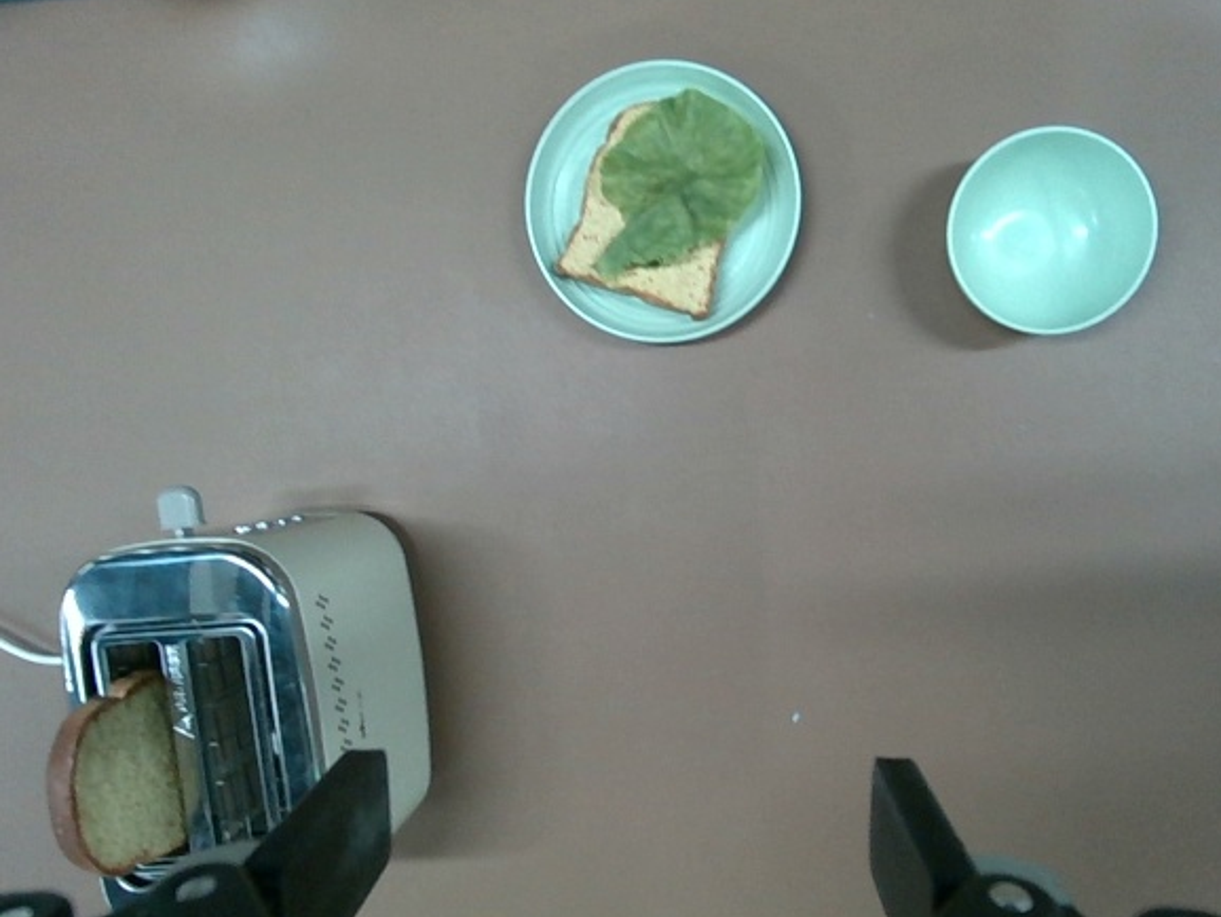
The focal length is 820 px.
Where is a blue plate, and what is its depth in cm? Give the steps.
Location: (757, 250)
Opposite edges: (664, 60), (664, 343)
Size in the image = 343 - 60 = 283 px
Actual size: about 20.4 cm
Depth = focal length * actual size / size in the image = 820 * 20.4 / 283 = 59.1 cm
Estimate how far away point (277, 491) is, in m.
0.652
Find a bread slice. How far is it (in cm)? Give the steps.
Location: (115, 795)
Opposite edges: (101, 701), (124, 870)
Size in the image = sqrt((124 - 101)^2 + (870 - 701)^2) = 171 px
Actual size: about 10.0 cm
Depth = focal length * actual size / size in the image = 820 * 10.0 / 171 = 48.0 cm
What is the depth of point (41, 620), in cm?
67.7
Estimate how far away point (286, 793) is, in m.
0.486
